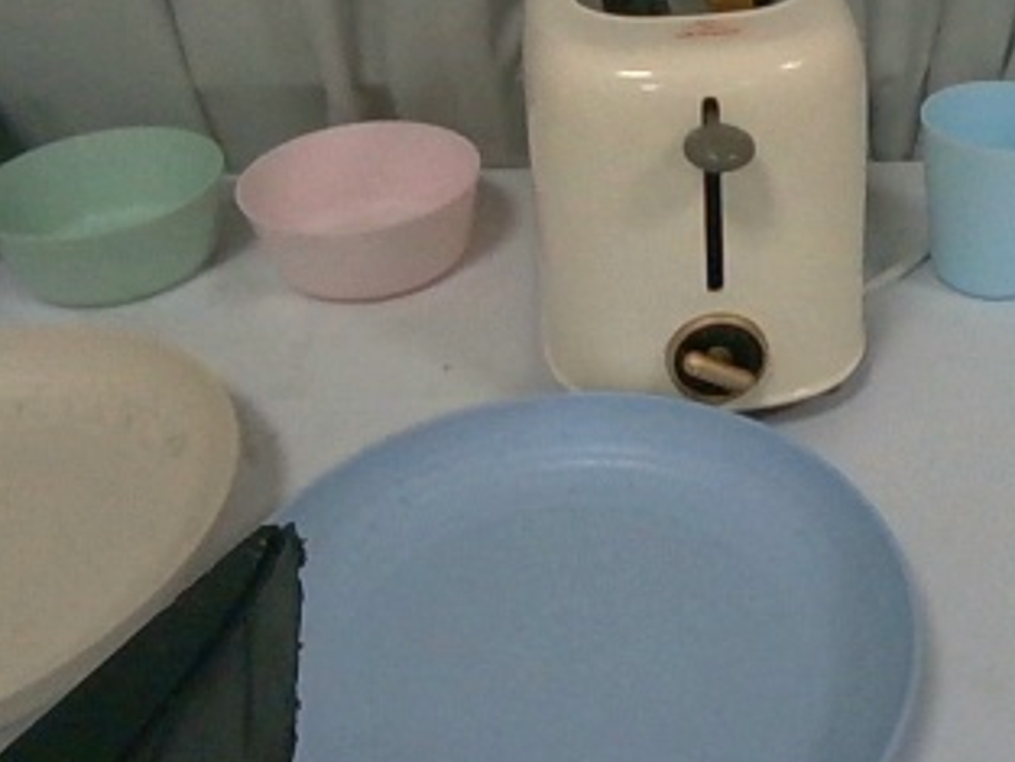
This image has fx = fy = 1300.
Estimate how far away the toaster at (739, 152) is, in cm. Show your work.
Actual span ≈ 12.7 cm
Edge pixels: (530, 152), (864, 152)
Span in the image = 864 - 530 = 334 px
Depth = focal length × actual span / span in the image = 1300 × 12.7 / 334 = 49.4 cm
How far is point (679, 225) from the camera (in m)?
0.479
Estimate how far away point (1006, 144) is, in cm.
62.1
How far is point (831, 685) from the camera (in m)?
0.404
